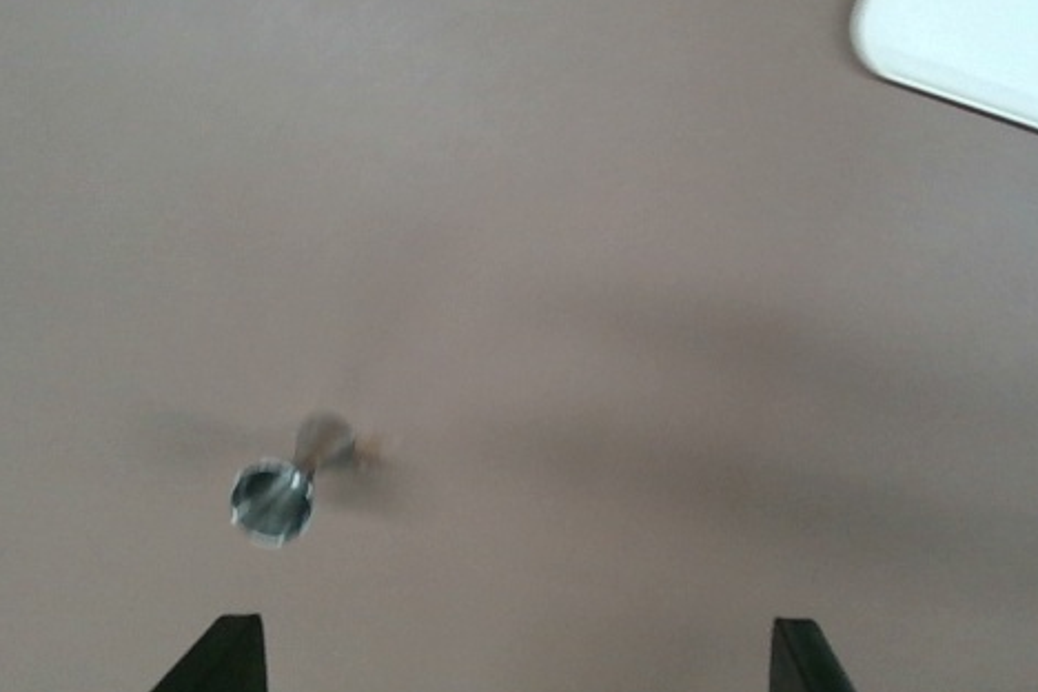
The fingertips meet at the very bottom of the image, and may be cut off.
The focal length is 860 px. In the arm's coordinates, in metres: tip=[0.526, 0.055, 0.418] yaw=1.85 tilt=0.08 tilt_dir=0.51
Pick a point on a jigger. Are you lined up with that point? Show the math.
Jigger: pixel (273, 497)
Going straight down, the gripper lands at: (546, 333)
Error right in the image ~ -0.157 m
Error up in the image ~ -0.077 m
Image right, in the arm's axes = (cos(yaw), sin(yaw)) = (cos(1.85), sin(1.85)) = (-0.276, 0.961)
Image up, in the arm's axes = (-sin(yaw), cos(yaw)) = (-0.961, -0.276)
Move = error right * image right + error up * image up = -0.157 * (-0.276, 0.961) + (-0.077) * (-0.961, -0.276) = (0.117, -0.130) m
Target = tip + move = (0.526, 0.055) + (0.117, -0.130) = (0.643, -0.075) m
Length of the move = sqrt(0.117**2 + (-0.130)**2) = 0.175 m
Lined up (within 0.02 m)? 0.175 >= 0.02, so no
